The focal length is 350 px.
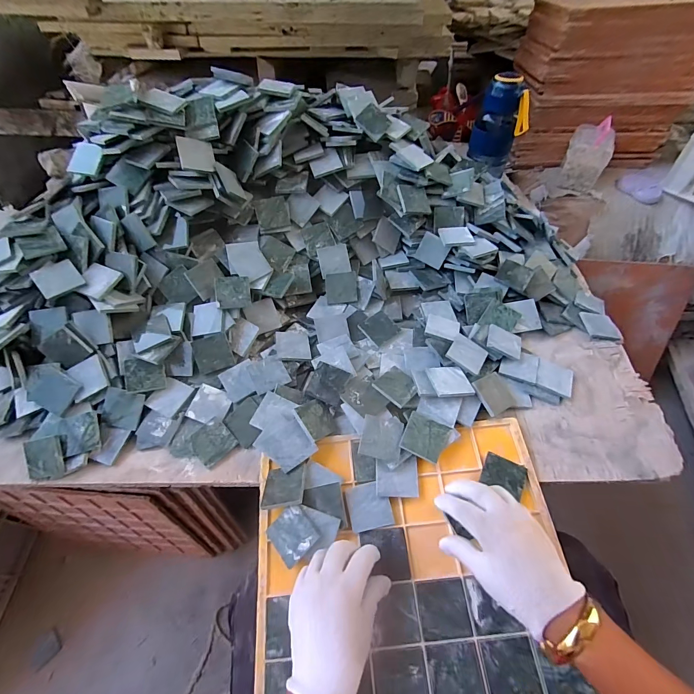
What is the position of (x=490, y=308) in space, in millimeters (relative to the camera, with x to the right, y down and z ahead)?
(222, -59, 543)

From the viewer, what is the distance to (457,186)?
57.7cm

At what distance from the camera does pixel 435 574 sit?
0.38 meters

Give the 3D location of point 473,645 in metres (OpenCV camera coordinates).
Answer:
(0.123, 0.291, 0.343)

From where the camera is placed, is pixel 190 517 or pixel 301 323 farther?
pixel 190 517

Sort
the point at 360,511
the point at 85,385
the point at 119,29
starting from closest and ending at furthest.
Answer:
1. the point at 360,511
2. the point at 85,385
3. the point at 119,29

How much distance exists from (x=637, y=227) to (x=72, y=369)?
118.6 cm

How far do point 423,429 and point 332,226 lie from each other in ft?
1.19

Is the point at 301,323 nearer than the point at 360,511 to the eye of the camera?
No

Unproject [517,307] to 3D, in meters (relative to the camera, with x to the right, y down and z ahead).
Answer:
(0.263, -0.061, 0.544)

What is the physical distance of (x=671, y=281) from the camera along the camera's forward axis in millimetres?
841

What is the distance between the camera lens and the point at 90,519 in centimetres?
70.4

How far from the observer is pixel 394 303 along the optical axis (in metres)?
0.58

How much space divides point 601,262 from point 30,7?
54.03 inches

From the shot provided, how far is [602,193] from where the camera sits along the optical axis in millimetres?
838

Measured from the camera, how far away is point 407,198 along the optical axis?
1.847 ft

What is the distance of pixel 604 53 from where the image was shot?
74.9 cm

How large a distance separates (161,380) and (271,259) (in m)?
0.25

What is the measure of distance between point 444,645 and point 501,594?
0.322 ft

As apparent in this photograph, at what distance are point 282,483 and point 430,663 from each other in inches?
8.93

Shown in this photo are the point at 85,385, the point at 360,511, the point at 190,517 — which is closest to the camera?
the point at 360,511

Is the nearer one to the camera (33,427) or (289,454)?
(289,454)

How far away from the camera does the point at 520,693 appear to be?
12.74 inches
